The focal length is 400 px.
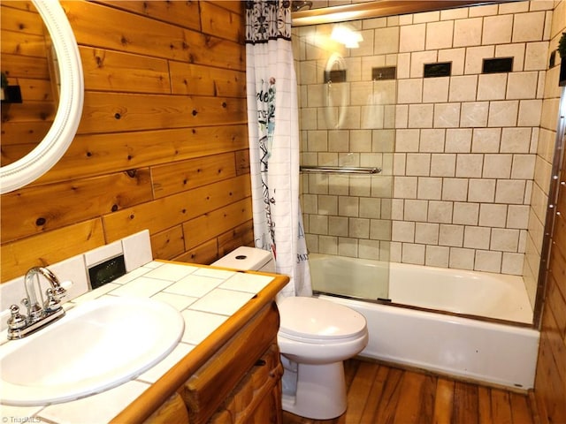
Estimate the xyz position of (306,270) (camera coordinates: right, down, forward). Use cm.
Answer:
(14, 35, 235)

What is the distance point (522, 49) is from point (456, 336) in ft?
5.58

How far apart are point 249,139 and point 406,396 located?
156 centimetres

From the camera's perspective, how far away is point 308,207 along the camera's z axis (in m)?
2.76

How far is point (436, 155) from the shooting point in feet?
8.71

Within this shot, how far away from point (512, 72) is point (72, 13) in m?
2.33

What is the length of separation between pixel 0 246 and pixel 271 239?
140cm

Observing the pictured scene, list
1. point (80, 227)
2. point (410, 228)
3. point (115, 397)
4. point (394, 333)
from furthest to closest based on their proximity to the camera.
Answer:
point (410, 228), point (394, 333), point (80, 227), point (115, 397)

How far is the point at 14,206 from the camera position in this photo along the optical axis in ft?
3.53

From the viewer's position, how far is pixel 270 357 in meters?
1.27

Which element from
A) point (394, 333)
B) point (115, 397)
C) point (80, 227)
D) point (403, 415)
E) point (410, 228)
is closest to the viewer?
point (115, 397)

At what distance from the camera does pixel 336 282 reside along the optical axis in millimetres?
2639

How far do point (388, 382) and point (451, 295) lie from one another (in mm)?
871

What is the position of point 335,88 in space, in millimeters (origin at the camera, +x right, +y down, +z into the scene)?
(342, -802, 2582)

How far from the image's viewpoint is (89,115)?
1276 millimetres

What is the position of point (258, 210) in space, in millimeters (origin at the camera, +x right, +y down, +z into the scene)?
(-137, -7, 2234)

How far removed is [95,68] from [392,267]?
7.50ft

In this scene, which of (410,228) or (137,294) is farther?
(410,228)

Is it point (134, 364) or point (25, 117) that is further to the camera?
point (25, 117)

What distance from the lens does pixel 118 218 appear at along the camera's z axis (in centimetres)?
142

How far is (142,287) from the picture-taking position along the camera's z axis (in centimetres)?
129

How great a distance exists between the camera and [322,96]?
2.60 m
